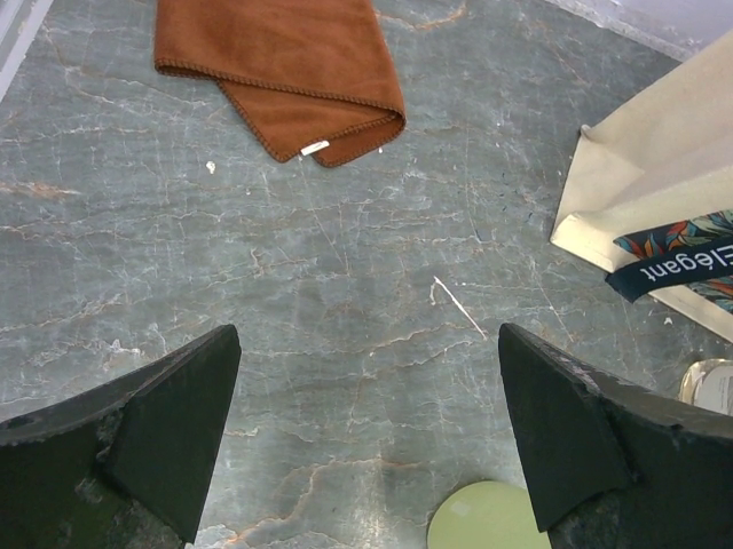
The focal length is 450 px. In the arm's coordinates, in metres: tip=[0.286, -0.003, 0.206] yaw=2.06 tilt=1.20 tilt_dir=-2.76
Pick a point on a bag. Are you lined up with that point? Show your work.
Bag: at (647, 195)
Where the gripper would land, going straight down: (295, 377)
Offset right in the image ≈ 0.260 m
Offset up in the image ≈ 0.139 m
Image right, in the arm's axes = (cos(yaw), sin(yaw)) = (cos(2.06), sin(2.06)) = (-0.470, 0.883)
Image up, in the arm's axes = (-sin(yaw), cos(yaw)) = (-0.883, -0.470)
Move = offset right × image right + offset up × image up = 0.260 × (-0.470, 0.883) + 0.139 × (-0.883, -0.470) = (-0.245, 0.164) m
Goal = tip + move = (0.286, -0.003) + (-0.245, 0.164) = (0.041, 0.161) m
Distance to move = √((-0.245)² + 0.164²) = 0.295 m
Lined up (within 0.02 m)? 0.295 ≥ 0.02, so no
